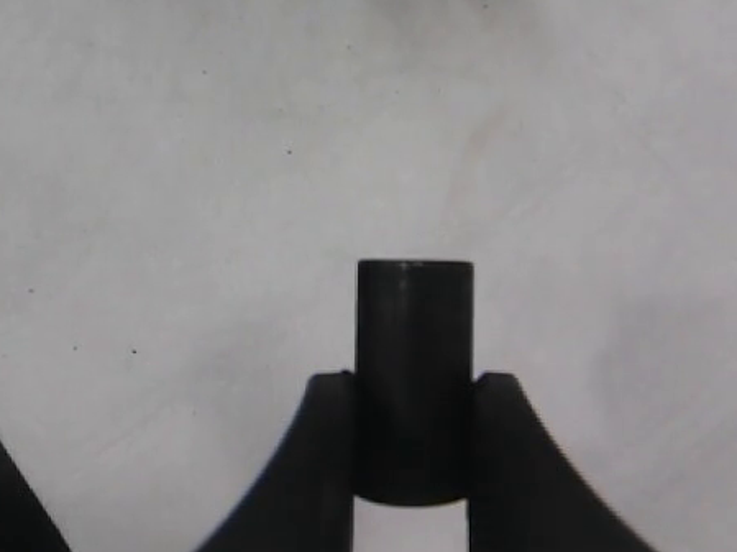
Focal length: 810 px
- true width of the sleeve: 0.017 m.
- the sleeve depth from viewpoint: 0.111 m.
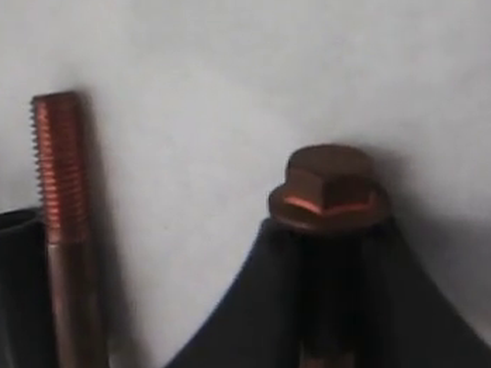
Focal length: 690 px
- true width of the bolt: 0.017 m.
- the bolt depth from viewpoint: 0.102 m.
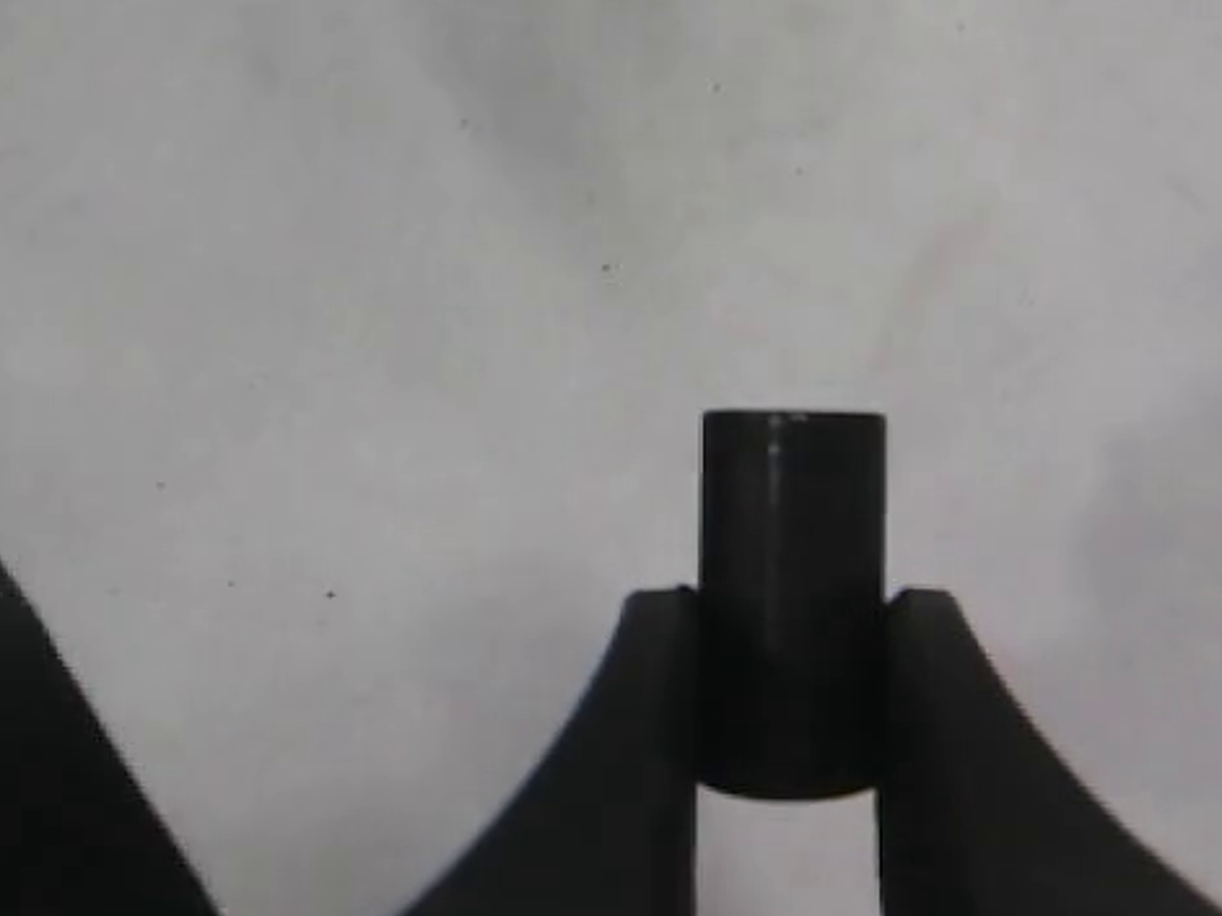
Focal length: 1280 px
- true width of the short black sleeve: 0.016 m.
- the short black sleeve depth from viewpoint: 0.112 m.
